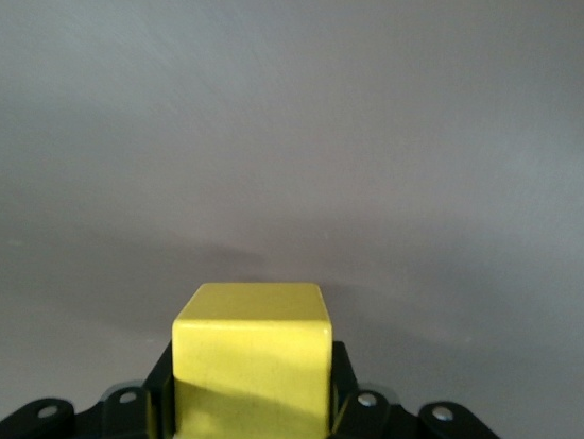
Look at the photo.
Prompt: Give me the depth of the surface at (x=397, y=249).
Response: The depth is 22 centimeters.

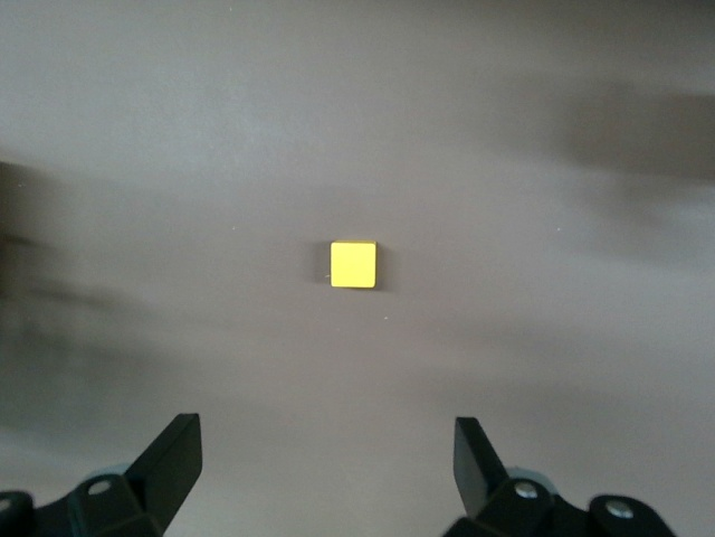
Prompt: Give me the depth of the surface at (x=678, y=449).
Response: The depth is 55 centimeters.

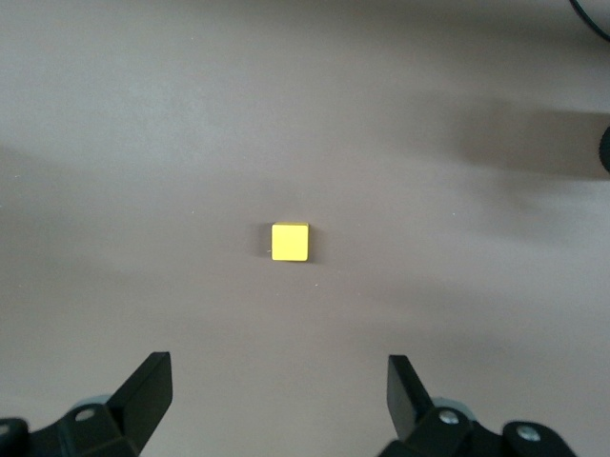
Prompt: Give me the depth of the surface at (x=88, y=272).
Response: The depth is 58 centimeters.

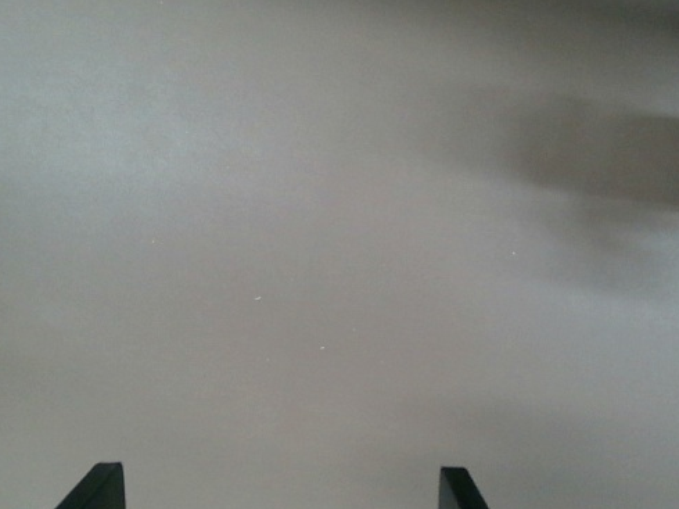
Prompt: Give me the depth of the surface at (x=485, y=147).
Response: The depth is 59 centimeters.

